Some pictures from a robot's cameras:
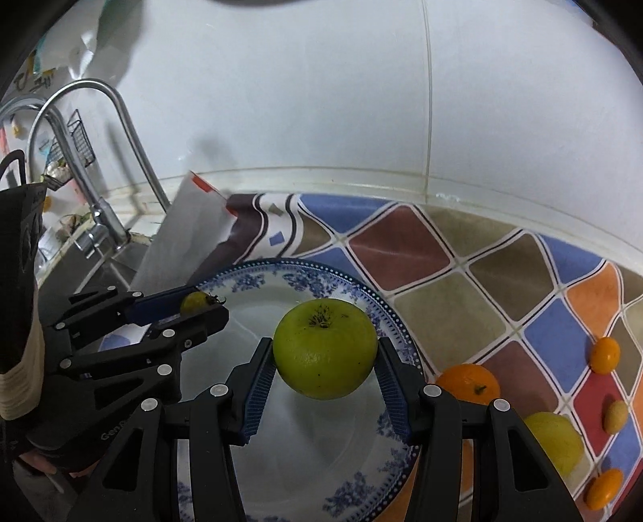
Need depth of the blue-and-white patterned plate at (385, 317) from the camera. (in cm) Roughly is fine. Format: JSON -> {"value_cm": 16}
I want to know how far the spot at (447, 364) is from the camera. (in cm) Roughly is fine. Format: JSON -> {"value_cm": 14}
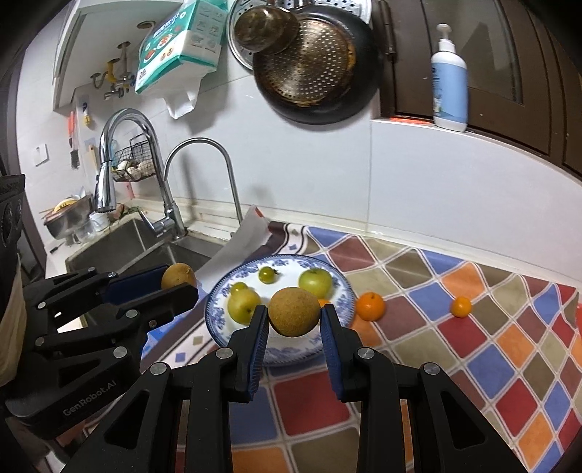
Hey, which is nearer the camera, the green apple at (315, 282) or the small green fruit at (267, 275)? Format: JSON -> {"value": "green apple"}
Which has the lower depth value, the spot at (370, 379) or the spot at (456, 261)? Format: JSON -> {"value": "spot at (370, 379)"}
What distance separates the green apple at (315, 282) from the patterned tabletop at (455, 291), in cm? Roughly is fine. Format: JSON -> {"value_cm": 25}
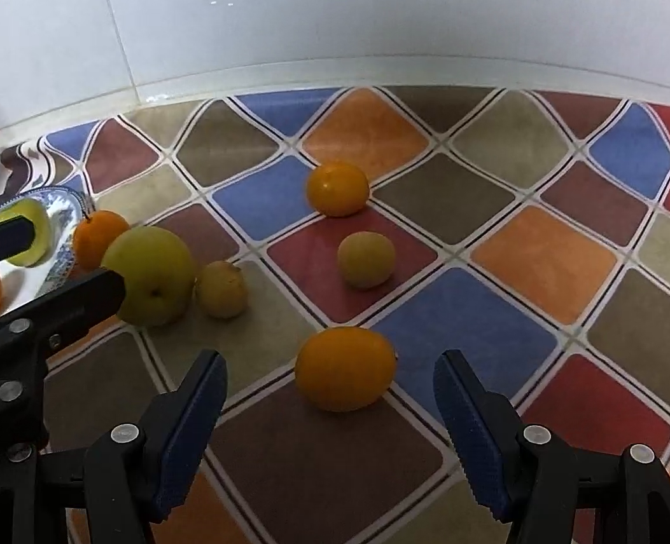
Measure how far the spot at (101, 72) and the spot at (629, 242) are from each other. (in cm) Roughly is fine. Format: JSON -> {"value_cm": 44}
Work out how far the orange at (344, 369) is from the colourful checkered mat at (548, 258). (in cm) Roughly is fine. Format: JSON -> {"value_cm": 13}
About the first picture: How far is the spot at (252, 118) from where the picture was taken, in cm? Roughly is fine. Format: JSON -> {"value_cm": 20}
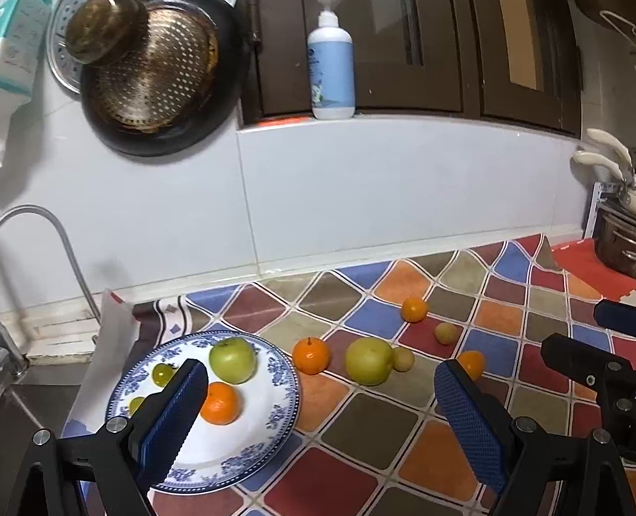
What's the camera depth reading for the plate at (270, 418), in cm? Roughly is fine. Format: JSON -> {"value_cm": 25}
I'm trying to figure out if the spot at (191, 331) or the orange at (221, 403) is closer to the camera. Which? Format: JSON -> {"value": "orange at (221, 403)"}
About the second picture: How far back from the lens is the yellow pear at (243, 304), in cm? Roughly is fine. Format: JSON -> {"value_cm": 28}
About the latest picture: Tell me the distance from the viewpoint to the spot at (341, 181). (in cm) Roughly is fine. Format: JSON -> {"value_cm": 40}
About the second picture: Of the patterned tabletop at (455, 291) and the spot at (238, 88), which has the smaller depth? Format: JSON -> {"value": "patterned tabletop at (455, 291)"}
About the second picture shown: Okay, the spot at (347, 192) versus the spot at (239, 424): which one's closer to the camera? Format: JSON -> {"value": "spot at (239, 424)"}
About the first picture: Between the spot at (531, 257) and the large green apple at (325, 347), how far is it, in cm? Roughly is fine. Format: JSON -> {"value_cm": 18}
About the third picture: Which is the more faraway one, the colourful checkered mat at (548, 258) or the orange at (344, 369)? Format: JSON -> {"value": "colourful checkered mat"}
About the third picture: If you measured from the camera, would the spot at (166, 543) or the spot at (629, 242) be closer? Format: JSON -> {"value": "spot at (166, 543)"}
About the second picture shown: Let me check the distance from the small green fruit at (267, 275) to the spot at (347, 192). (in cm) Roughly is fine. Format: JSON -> {"value_cm": 20}
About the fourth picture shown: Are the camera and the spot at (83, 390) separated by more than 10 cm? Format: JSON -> {"value": true}
